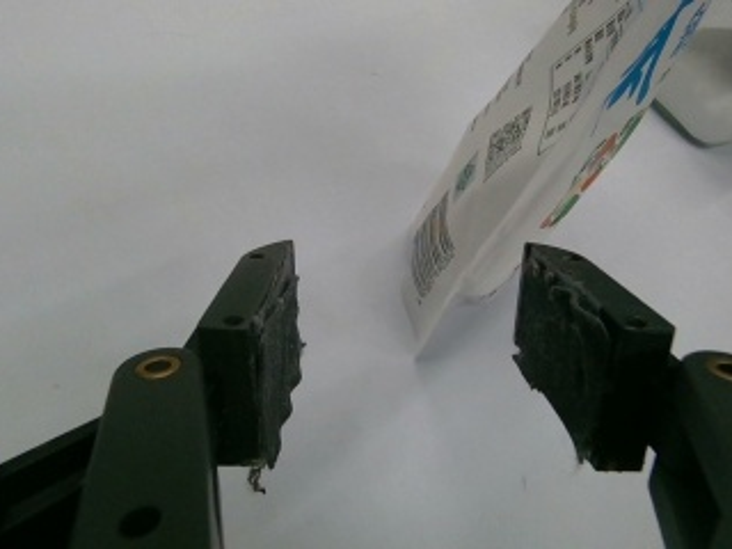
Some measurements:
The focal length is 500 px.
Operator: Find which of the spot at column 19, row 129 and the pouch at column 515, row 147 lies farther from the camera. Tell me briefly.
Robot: The spot at column 19, row 129 sits farther back.
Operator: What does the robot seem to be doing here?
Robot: It seems to be lining up its open gripper to grasp the white printed package.
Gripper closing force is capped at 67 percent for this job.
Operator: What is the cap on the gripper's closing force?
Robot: 67 percent
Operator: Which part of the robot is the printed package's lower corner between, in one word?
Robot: Jaws
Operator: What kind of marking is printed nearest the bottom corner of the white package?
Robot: a black striped barcode
